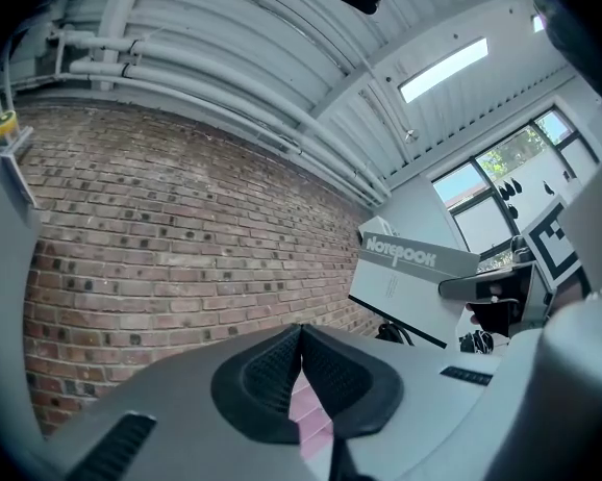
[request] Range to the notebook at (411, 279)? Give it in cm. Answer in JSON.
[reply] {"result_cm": 21.4}
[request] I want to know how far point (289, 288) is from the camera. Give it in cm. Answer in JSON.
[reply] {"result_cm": 83.8}
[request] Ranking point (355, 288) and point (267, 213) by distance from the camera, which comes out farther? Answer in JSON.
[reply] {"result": "point (267, 213)"}
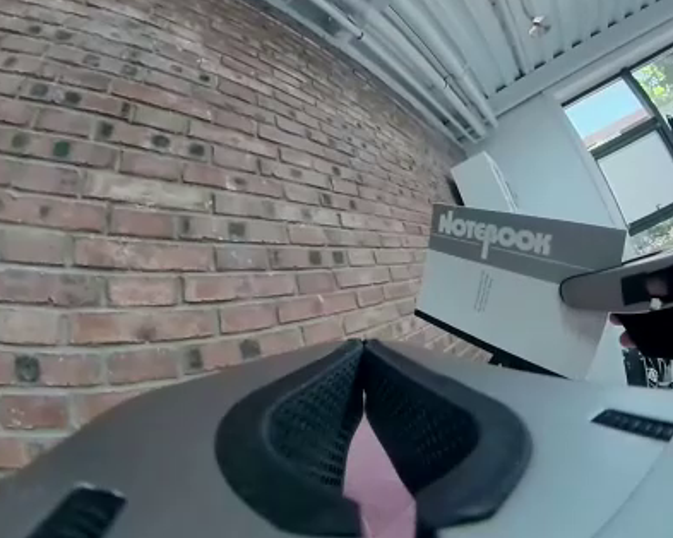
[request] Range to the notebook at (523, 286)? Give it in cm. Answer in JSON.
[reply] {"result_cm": 20.9}
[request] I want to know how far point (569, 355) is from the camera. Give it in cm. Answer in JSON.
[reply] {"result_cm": 17.7}
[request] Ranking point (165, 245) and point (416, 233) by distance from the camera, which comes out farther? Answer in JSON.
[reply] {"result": "point (416, 233)"}
